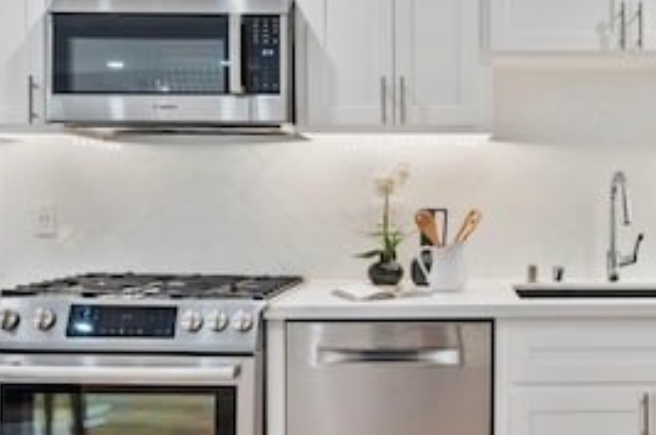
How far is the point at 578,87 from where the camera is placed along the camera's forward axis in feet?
9.77

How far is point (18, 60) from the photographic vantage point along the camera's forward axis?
295cm

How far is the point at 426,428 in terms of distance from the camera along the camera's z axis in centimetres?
245

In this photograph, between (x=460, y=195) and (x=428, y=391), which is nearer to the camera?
(x=428, y=391)

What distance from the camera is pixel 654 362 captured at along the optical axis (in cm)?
235

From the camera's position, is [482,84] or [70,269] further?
[70,269]

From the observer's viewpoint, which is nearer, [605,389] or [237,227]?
[605,389]

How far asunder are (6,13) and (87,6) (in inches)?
13.0

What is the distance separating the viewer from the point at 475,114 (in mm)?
2737

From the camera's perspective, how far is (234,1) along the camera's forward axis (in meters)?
2.72

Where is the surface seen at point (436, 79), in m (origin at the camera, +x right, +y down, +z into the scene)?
(0.37, -0.46, 2.76)

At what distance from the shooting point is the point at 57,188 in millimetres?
3302

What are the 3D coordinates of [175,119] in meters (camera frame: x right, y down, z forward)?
(-0.46, -0.31, 2.74)

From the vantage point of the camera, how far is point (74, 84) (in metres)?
2.79

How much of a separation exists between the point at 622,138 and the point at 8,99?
2.13m

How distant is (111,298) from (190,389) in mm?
351

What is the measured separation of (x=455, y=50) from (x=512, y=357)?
1.04m

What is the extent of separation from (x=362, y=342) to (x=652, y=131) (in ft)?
4.54

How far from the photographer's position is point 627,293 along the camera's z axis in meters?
2.84

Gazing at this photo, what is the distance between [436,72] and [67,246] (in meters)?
1.53

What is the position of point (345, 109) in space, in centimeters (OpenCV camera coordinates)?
(7, -36, 281)
